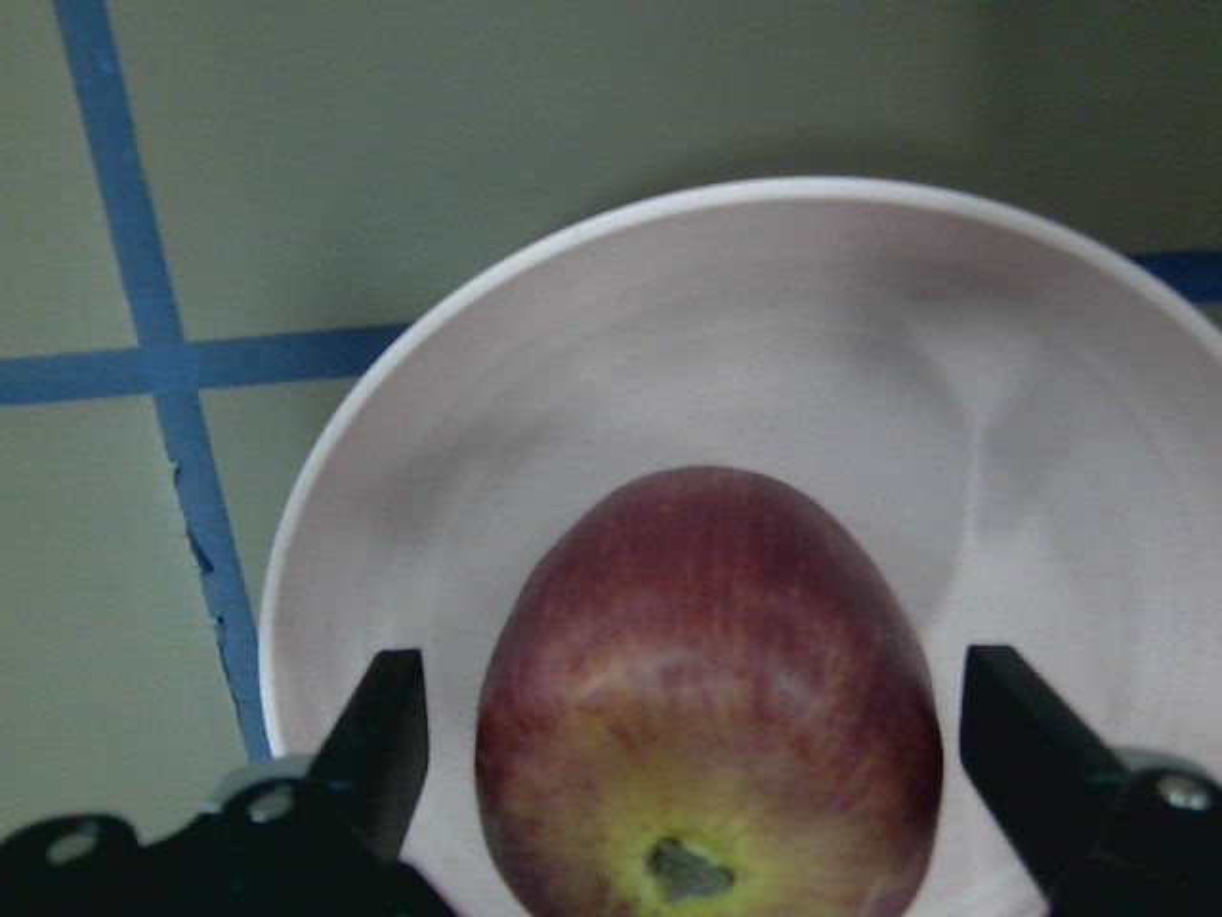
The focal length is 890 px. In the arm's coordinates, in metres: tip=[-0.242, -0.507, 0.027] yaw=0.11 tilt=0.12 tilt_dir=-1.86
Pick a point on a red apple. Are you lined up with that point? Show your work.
Red apple: pixel (711, 740)
Going straight down, the gripper lands at: (691, 671)
Gap right in the picture ≈ 0.002 m
Gap up in the picture ≈ 0.012 m, ignoring height (the point only appears below the landing spot because of the viewpoint)
Picture right, in the arm's axes = (cos(yaw), sin(yaw)) = (cos(0.11), sin(0.11)) = (0.994, 0.110)
Picture up, in the arm's axes = (-sin(yaw), cos(yaw)) = (-0.110, 0.994)
Move = gap right × picture right + gap up × picture up = 0.002 × (0.994, 0.110) + 0.012 × (-0.110, 0.994) = (0.001, 0.012) m
New position = tip + move = (-0.242, -0.507) + (0.001, 0.012) = (-0.241, -0.495) m
Length of the move = √(0.001² + 0.012²) = 0.012 m
Lined up (within 0.02 m)? 0.012 < 0.02, so yes
